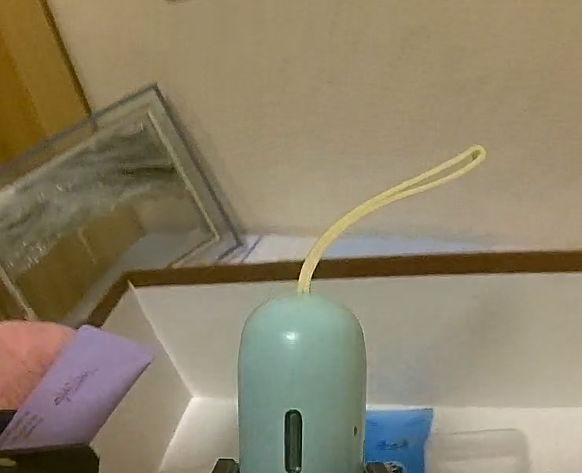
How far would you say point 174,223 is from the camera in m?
0.52

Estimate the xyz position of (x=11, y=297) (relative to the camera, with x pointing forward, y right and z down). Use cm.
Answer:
(45.3, -23.4, 4.4)

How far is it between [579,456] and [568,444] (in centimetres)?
1.1

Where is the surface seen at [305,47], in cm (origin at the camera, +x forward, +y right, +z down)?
(45.1, 1.1, -15.1)

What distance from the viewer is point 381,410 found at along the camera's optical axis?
35.6 centimetres

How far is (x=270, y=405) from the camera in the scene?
0.407ft

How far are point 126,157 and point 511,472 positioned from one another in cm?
39.5

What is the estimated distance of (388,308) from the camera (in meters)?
0.31

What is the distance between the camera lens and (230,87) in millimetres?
501

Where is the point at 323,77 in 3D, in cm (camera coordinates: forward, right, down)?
(46.1, 2.5, -12.8)

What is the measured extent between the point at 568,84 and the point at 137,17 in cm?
36.2

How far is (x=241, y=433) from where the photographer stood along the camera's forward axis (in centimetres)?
13.0

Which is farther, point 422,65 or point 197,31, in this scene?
point 197,31

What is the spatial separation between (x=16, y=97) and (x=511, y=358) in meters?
0.47

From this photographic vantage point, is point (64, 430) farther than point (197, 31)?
No

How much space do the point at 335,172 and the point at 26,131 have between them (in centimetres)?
28.9

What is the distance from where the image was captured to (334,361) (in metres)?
0.12

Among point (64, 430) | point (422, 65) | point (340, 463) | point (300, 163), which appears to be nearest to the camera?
point (340, 463)

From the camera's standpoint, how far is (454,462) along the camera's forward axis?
30.8 cm

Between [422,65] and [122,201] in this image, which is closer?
[422,65]

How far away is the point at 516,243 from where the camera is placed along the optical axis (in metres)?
0.47

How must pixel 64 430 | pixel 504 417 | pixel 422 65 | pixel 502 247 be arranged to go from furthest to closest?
pixel 502 247, pixel 422 65, pixel 504 417, pixel 64 430

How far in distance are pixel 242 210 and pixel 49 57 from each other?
0.25 meters
